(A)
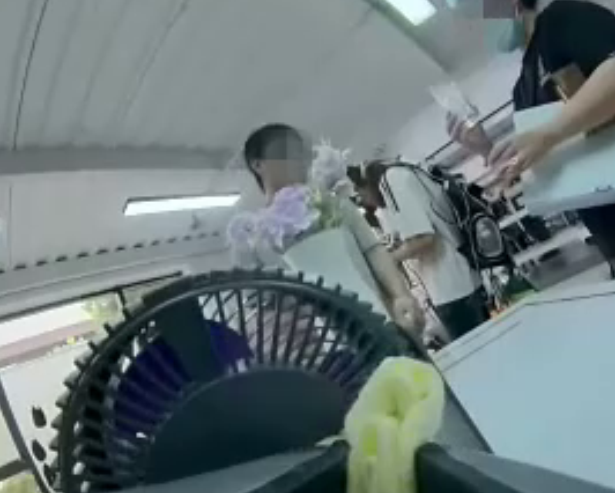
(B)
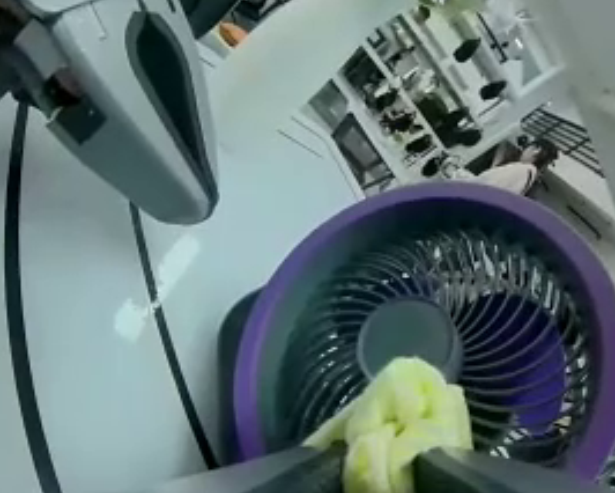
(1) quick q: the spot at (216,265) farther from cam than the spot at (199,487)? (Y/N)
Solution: Y
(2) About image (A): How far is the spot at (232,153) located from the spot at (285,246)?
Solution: 3.35 m
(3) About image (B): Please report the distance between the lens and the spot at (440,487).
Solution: 0.07 m
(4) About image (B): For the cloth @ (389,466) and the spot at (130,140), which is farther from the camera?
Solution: the spot at (130,140)
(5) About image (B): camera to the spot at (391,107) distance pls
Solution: 2.98 m
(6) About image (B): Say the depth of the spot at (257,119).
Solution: 0.35 m
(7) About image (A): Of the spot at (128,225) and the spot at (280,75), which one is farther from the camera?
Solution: the spot at (128,225)
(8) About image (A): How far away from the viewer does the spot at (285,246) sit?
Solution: 0.41 m
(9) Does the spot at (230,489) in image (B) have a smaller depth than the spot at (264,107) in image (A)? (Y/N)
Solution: Y
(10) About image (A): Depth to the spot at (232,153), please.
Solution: 3.54 m
